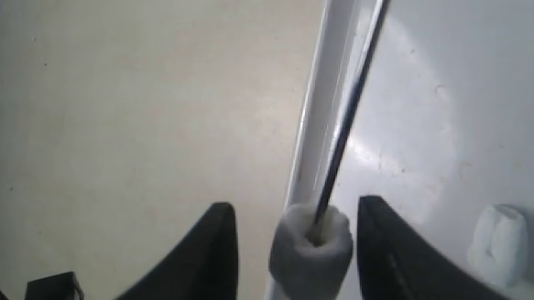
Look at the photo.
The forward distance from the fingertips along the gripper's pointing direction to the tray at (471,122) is 85 mm.
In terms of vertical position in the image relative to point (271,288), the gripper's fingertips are further up.
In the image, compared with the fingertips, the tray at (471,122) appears higher.
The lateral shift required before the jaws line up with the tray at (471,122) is 79 mm right.
